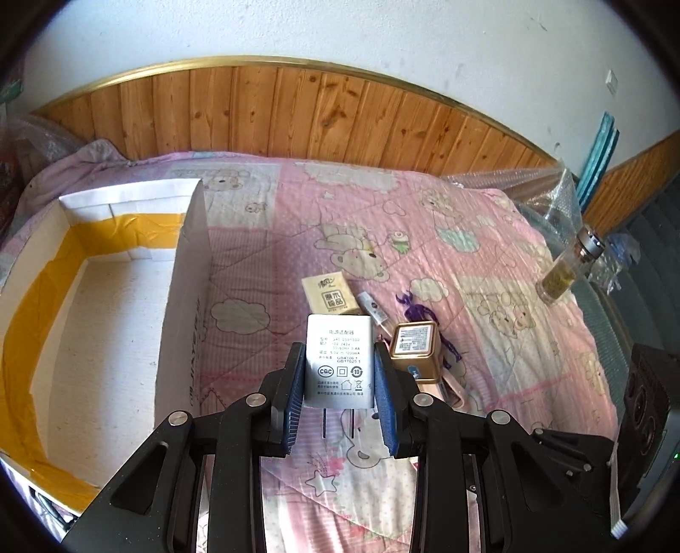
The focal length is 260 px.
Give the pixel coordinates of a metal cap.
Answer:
[589, 242]

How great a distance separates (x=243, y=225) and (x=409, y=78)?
1.559 ft

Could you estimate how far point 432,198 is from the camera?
56.4 cm

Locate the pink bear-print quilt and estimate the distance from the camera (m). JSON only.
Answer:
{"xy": [489, 298], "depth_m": 0.390}

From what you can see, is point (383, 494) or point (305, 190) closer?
point (383, 494)

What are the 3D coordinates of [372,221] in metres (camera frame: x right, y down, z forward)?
(0.062, -0.105, 0.446)

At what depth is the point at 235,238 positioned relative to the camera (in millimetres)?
356

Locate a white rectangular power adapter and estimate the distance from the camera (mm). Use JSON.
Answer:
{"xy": [339, 360], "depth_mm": 109}

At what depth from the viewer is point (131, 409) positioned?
181 mm

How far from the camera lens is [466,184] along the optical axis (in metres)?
0.670

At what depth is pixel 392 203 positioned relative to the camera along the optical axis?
503 millimetres

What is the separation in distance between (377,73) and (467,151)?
334mm

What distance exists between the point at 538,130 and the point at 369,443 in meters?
0.924

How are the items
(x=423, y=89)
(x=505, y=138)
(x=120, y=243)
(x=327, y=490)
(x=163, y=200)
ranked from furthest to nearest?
(x=505, y=138), (x=423, y=89), (x=120, y=243), (x=163, y=200), (x=327, y=490)

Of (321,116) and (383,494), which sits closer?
(383,494)

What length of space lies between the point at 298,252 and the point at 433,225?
0.925 ft

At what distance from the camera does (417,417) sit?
7.4 cm

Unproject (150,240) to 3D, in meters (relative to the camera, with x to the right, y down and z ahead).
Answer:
(-0.236, -0.053, 0.270)

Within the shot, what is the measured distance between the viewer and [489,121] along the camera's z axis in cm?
51.9

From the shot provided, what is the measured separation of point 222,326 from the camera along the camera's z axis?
0.881ft
